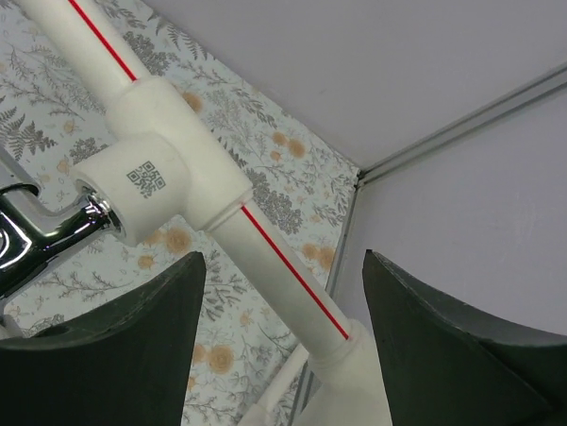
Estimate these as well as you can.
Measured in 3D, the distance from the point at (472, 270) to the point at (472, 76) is 12.0in.
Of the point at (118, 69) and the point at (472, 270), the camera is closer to the point at (118, 69).
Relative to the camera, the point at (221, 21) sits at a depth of 24.6in.
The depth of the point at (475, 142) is 24.2in.
